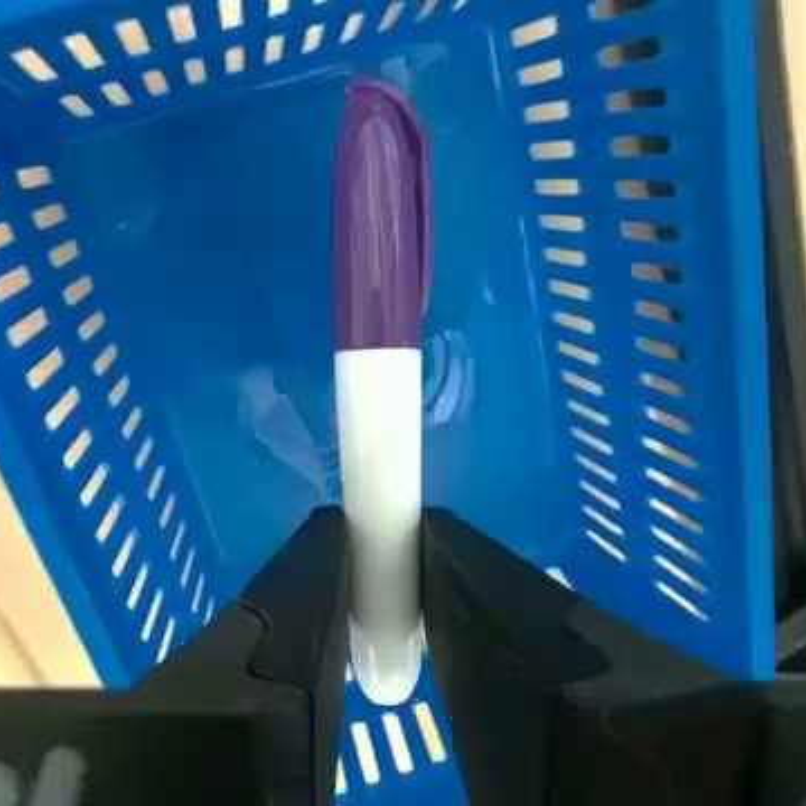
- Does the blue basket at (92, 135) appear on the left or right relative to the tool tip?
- left
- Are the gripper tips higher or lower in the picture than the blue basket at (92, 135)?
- lower
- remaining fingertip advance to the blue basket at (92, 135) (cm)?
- around 5.1 cm
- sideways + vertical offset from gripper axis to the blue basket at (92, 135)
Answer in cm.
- left by 5.2 cm and up by 5.6 cm
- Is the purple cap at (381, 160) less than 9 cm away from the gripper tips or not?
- yes
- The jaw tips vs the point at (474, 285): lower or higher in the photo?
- lower
